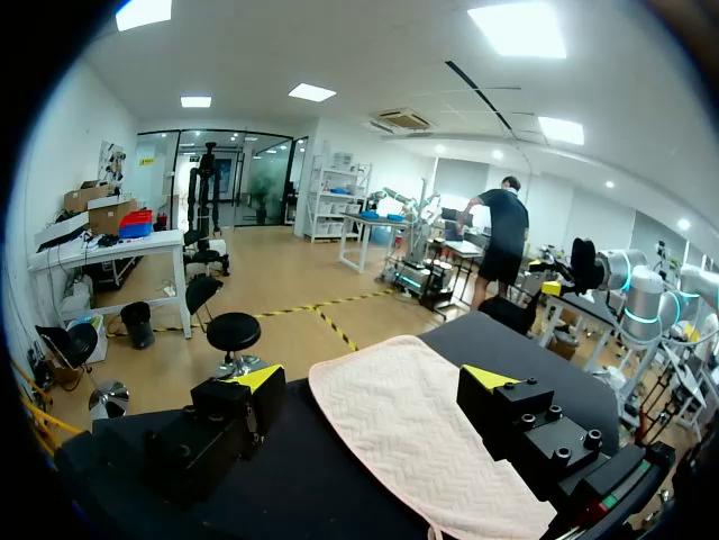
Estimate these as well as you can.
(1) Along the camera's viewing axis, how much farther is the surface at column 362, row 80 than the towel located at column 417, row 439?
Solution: 1.73 meters.
